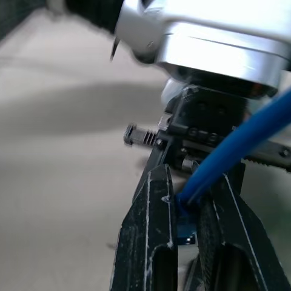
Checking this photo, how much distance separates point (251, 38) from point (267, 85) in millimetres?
16

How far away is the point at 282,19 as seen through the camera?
7.1 centimetres

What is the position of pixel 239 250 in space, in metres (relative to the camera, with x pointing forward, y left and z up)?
(0.055, -0.022, -0.025)

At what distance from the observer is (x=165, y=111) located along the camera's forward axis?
0.129m

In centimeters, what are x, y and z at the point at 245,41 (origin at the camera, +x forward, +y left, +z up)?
(7.4, -3.2, 3.3)

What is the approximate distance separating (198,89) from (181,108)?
0.036 feet

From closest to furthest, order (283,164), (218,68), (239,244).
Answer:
(239,244) < (218,68) < (283,164)

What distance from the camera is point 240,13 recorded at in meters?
0.073

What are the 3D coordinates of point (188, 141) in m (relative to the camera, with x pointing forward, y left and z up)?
(0.113, -0.020, 0.002)

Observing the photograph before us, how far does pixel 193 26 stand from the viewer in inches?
3.05

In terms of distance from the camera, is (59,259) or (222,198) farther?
(59,259)

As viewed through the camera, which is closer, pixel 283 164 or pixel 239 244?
pixel 239 244

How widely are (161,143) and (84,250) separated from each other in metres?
0.068

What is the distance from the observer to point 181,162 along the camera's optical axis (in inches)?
5.02

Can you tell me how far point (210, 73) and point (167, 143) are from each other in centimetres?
4.8

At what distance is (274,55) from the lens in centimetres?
7.4

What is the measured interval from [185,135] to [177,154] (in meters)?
0.016

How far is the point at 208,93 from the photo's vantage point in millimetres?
102

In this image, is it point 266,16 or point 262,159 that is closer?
point 266,16

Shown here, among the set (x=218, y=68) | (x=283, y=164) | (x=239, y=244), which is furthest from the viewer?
(x=283, y=164)

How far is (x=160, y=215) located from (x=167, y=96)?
0.085 m

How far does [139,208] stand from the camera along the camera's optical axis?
0.221ft

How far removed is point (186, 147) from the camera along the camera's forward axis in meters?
0.117
